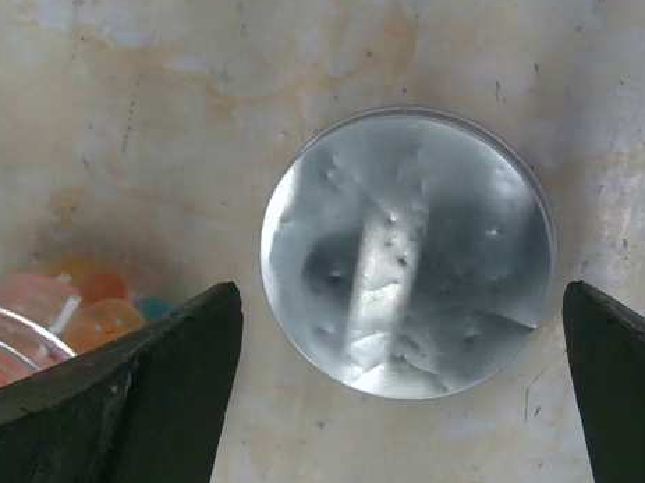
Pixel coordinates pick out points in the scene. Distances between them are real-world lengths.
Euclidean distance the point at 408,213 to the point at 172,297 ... 3.3 inches
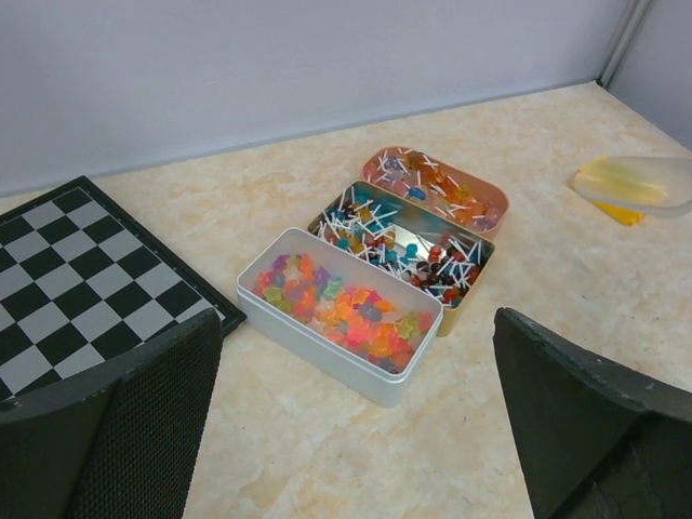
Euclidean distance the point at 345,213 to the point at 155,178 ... 10.7 inches
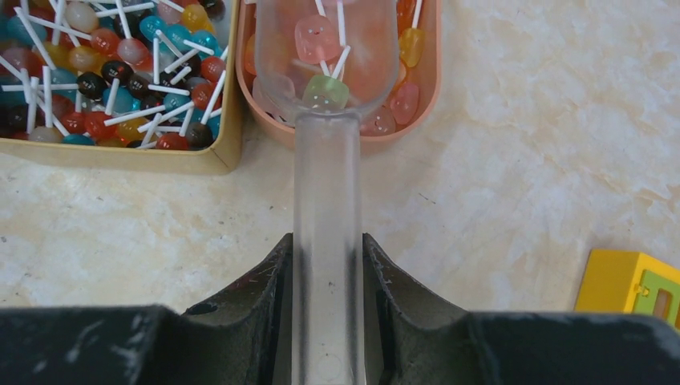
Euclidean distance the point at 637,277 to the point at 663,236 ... 2.8 inches
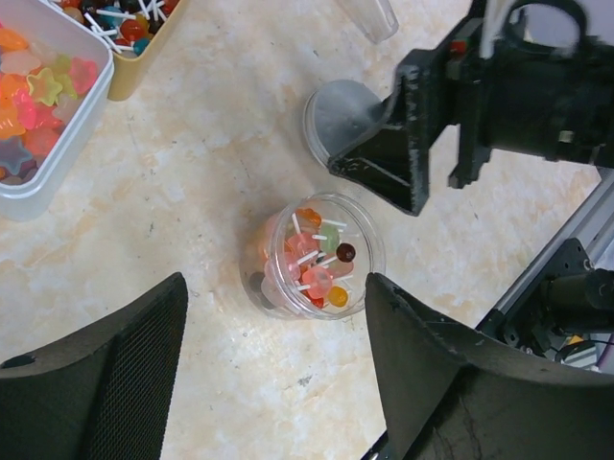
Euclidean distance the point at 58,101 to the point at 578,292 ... 19.2 inches
